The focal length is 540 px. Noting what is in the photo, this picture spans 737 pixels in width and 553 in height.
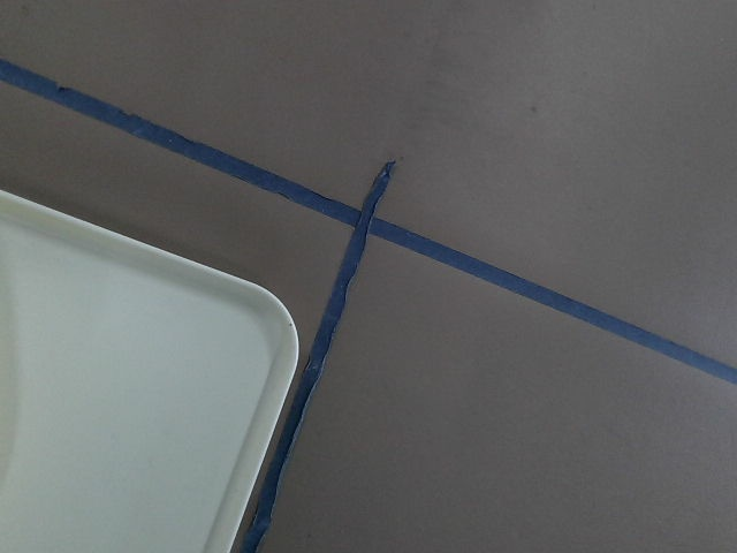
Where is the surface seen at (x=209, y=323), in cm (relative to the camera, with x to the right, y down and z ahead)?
(-8.0, 2.2, 26.7)

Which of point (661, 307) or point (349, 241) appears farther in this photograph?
point (661, 307)

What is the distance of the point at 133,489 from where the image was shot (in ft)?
0.82

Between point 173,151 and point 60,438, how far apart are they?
148 mm

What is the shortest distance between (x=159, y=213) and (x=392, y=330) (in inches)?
5.36

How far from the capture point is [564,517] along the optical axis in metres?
0.32

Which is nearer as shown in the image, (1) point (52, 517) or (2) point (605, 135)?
(1) point (52, 517)

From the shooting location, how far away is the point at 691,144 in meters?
0.37

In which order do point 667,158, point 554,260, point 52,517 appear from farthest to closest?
point 667,158
point 554,260
point 52,517

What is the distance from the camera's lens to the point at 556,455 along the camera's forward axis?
31.8 cm

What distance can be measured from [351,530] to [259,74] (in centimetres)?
24.9

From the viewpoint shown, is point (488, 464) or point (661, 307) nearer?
point (488, 464)

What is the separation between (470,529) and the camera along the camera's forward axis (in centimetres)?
29.8

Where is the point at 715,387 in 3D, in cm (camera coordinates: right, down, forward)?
(23.1, 7.2, 35.6)

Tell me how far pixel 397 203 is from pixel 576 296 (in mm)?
127

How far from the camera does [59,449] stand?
245 millimetres

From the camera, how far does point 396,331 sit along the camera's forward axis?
11.74 inches

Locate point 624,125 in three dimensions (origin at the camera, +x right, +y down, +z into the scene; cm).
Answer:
(17.0, -10.3, 35.7)

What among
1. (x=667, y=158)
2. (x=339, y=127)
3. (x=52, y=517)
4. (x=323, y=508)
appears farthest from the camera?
(x=667, y=158)

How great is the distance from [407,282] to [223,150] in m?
0.12

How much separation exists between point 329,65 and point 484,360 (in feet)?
0.62

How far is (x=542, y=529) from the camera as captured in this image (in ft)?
1.02

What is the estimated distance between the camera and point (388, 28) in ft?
1.04
